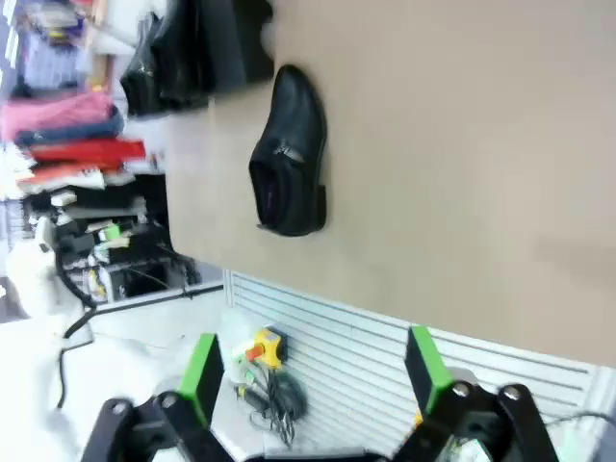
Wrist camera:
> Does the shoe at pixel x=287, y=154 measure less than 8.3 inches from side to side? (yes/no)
yes
